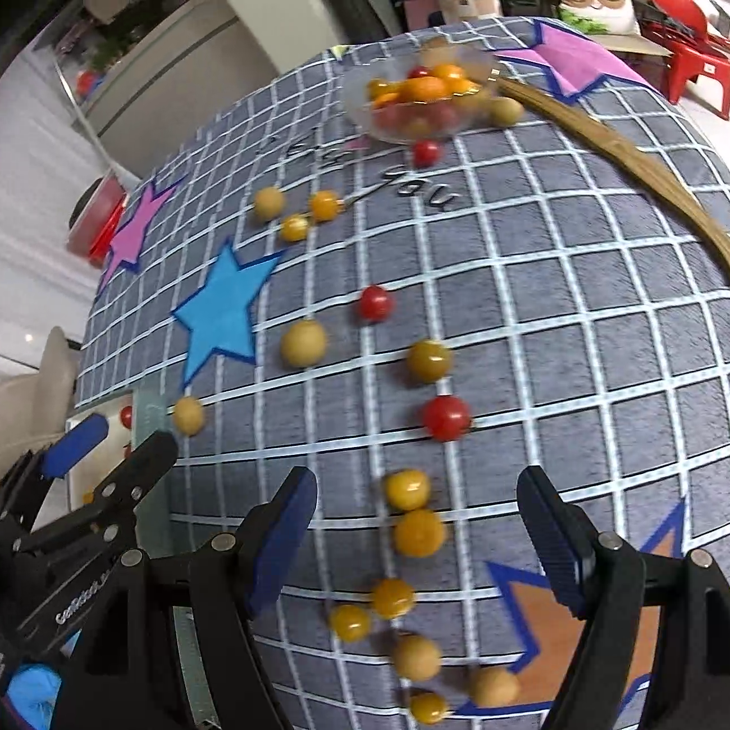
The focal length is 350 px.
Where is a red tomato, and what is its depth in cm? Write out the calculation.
Location: (446, 416)
Edges: (433, 398), (459, 437)
Apparent size = √((459 - 433)² + (437 - 398)²) = 47 px
True size ≈ 2.1 cm
Distance = focal length × true size / apparent size = 350 × 2.1 / 47 = 15.6 cm
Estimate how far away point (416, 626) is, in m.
0.148
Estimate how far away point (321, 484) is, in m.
0.179
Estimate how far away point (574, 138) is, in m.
0.186
